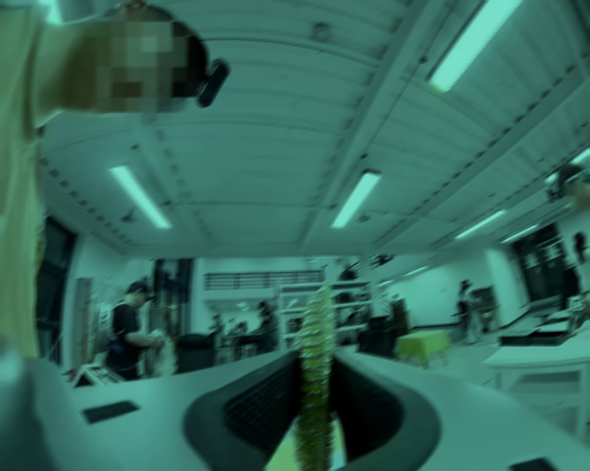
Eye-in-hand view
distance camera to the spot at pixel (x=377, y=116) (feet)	5.3
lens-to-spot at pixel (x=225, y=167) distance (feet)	7.3
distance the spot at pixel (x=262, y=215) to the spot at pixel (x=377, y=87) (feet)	8.0
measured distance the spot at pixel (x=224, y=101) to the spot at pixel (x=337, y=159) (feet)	4.3
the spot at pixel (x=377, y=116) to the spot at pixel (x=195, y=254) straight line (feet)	13.1
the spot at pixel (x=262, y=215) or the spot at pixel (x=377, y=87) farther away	spot at pixel (x=262, y=215)
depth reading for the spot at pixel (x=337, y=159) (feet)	6.9
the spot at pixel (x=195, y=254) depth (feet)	12.7
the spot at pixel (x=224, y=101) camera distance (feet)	5.0
